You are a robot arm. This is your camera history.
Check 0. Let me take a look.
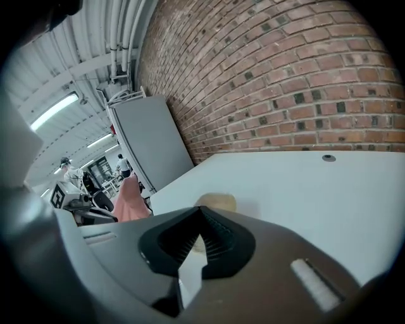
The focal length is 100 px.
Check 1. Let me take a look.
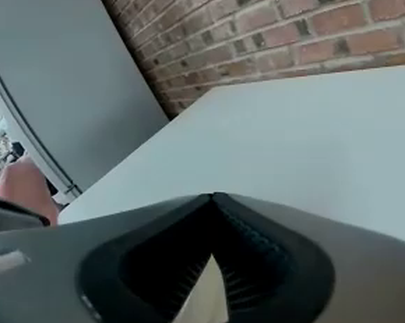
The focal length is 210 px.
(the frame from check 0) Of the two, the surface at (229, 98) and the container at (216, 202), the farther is the surface at (229, 98).
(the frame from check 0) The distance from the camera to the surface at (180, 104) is 83.5 cm.
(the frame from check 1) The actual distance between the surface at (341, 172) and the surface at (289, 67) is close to 33.1 cm.
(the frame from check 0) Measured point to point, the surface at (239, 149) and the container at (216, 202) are 45.2 cm apart.
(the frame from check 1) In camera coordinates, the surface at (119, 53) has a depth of 78.0 cm.
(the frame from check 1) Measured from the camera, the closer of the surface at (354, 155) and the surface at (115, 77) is the surface at (354, 155).
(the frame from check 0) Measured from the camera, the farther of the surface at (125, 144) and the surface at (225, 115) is the surface at (125, 144).
